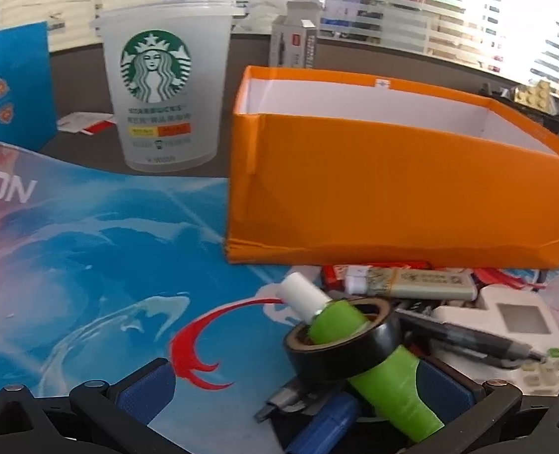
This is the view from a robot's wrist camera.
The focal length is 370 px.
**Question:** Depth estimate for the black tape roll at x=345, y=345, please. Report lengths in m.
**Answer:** 0.141 meters

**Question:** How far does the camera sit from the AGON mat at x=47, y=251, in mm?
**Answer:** 253 millimeters

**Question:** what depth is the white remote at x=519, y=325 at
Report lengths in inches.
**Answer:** 7.4 inches

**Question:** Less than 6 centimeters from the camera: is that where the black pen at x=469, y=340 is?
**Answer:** nope

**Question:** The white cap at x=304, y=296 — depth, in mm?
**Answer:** 173 millimeters

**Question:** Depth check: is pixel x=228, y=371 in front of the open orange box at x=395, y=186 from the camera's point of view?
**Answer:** yep

